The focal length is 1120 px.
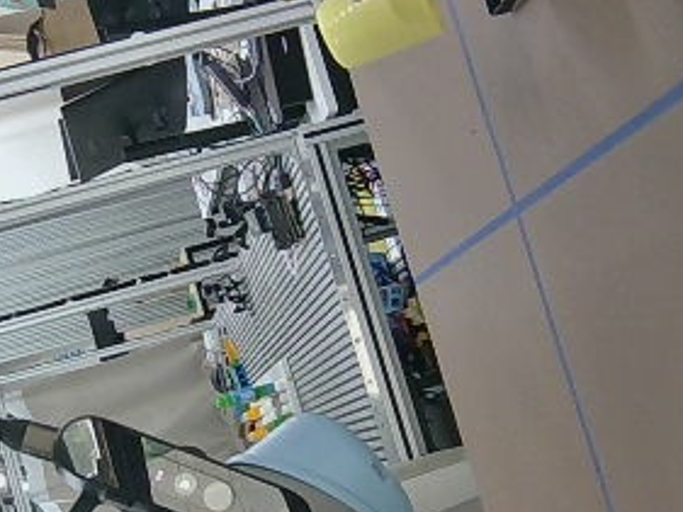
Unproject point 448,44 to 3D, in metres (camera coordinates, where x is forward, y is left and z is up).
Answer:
(1.144, -0.101, 0.204)

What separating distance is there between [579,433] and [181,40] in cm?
73.1

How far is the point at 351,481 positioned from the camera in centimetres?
47.0

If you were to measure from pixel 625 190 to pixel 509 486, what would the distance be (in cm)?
53.6

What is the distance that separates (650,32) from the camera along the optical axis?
31.05 inches

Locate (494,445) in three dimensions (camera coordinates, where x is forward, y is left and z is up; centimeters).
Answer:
(131.8, -17.6, -22.0)

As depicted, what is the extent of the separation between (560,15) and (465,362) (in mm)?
541

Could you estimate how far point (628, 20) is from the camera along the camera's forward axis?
31.98 inches

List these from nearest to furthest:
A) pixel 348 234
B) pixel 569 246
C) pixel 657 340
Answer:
pixel 657 340 → pixel 569 246 → pixel 348 234

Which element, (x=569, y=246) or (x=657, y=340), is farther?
(x=569, y=246)

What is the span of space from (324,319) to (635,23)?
1521mm

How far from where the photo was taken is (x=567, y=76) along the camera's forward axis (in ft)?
3.015

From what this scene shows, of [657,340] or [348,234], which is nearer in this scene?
[657,340]

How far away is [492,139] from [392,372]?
1.046 metres

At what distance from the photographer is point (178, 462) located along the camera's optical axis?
0.353 metres

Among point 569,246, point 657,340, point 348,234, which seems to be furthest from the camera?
point 348,234

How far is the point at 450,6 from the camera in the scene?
1.111 meters

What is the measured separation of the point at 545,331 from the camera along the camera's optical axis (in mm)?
1088

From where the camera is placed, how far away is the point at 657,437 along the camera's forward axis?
92.5 cm

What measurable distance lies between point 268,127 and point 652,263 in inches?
59.72

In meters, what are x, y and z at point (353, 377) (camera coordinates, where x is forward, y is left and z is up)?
(2.176, -0.023, -0.235)

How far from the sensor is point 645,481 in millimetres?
964
